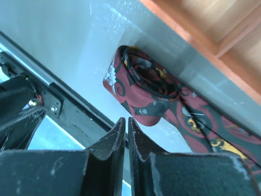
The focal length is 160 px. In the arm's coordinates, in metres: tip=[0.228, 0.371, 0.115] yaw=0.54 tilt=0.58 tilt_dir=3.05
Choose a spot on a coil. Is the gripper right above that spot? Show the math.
Coil: pixel (142, 90)
Spot straight below the gripper: (142, 102)
Offset right in the picture: about 0.000 m
Offset up in the picture: about 0.015 m
Picture right, in the arm's axes = (cos(yaw), sin(yaw)) = (cos(0.54), sin(0.54)) = (0.858, 0.514)
Picture up, in the arm's axes = (-sin(yaw), cos(yaw)) = (-0.514, 0.858)
Move = offset right * picture right + offset up * picture up = 0.000 * (0.858, 0.514) + 0.015 * (-0.514, 0.858) = (-0.008, 0.013) m
Goal = tip + move = (0.228, 0.371) + (-0.008, 0.013) = (0.220, 0.384) m
Distance to move = sqrt((-0.008)^2 + 0.013^2) = 0.015 m
Lined up (within 0.02 m)? 0.015 < 0.02, so yes
